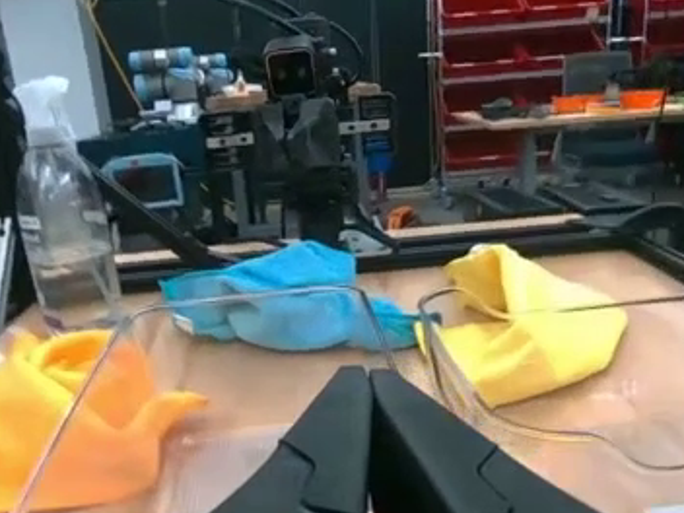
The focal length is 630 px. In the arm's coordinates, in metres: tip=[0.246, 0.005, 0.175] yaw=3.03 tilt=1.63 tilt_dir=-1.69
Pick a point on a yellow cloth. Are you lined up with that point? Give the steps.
Yellow cloth: pixel (531, 354)
Going straight down, the gripper lands: below the picture
Error right in the picture ~ 0.123 m
Error up in the picture ~ 0.304 m
Picture right, in the arm's axes = (cos(yaw), sin(yaw)) = (cos(3.03), sin(3.03)) = (-0.994, 0.111)
Picture up, in the arm's axes = (-sin(yaw), cos(yaw)) = (-0.111, -0.994)
Move = error right * picture right + error up * picture up = 0.123 * (-0.994, 0.111) + 0.304 * (-0.111, -0.994) = (-0.156, -0.289) m
Goal = tip + move = (0.246, 0.005) + (-0.156, -0.289) = (0.090, -0.284) m
Length of the move = sqrt((-0.156)**2 + (-0.289)**2) = 0.328 m
Lined up (within 0.02 m)? 0.328 >= 0.02, so no
